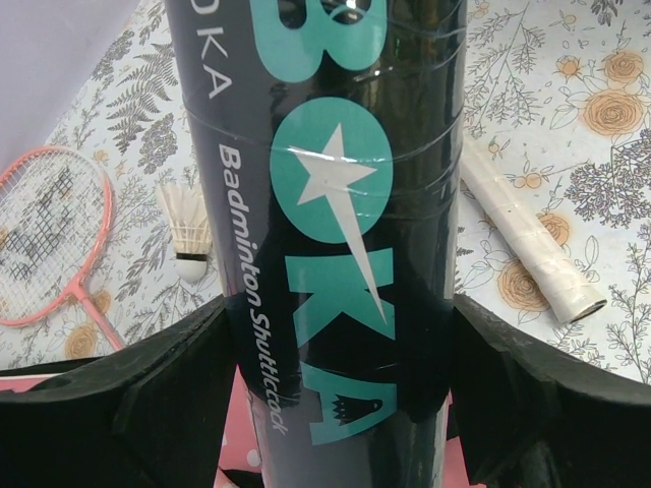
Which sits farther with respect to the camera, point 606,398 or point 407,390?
point 407,390

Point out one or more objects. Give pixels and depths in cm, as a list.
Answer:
- cream handle (531, 242): 28.4 cm
- black tube (330, 193): 8.5 cm

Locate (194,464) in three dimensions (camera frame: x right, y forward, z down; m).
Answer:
(-0.028, 0.095, 0.047)

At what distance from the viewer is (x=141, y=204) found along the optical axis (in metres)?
0.471

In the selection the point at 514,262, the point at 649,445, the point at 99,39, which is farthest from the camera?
the point at 99,39

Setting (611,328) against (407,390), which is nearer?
(407,390)

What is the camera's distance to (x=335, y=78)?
0.077 m

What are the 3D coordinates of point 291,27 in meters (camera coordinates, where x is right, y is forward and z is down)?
(-0.006, 0.074, -0.036)

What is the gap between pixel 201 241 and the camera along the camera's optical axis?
39.0 centimetres

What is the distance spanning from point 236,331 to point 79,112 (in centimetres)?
56.8

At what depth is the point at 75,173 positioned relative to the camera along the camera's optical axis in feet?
1.740

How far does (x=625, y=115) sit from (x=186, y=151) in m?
0.403

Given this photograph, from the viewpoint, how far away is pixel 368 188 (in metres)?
0.086

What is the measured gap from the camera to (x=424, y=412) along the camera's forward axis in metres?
0.117

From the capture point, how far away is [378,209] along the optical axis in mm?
88

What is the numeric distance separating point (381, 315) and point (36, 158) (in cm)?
61.5

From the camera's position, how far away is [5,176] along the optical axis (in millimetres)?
571

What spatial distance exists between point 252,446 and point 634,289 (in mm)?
286
